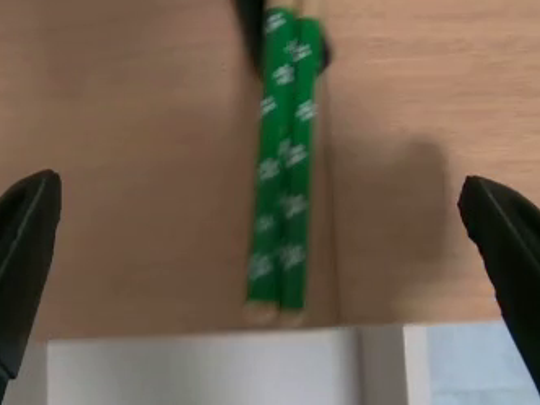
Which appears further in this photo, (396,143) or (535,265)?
(396,143)

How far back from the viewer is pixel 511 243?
0.104 metres

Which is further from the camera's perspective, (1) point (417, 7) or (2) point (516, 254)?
(1) point (417, 7)

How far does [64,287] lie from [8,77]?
0.186ft

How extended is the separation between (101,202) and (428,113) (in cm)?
8.9

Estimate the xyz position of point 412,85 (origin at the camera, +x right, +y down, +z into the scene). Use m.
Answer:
(0.038, -0.032, 0.146)

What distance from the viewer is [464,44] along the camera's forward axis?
0.150m

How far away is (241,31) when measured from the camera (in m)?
0.142

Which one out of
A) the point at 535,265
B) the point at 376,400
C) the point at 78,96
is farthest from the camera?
the point at 376,400

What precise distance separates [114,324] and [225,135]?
55 mm

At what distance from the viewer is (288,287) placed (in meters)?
0.124

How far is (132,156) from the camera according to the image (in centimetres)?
13.4

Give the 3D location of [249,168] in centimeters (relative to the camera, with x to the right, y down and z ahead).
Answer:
(-0.6, -0.9, 13.8)

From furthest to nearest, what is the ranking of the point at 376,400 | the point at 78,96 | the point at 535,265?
the point at 376,400 > the point at 78,96 > the point at 535,265

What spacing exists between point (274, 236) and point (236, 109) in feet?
0.118

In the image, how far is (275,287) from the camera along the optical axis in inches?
4.96

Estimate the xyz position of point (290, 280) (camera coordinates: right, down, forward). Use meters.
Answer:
(0.004, 0.018, 0.124)

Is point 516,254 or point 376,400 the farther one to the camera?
point 376,400

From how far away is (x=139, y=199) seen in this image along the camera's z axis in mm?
134

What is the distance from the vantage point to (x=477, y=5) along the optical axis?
0.152 meters

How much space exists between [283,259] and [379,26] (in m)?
0.070

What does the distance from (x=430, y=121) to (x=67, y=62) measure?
0.319 feet

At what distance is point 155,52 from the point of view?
138 mm
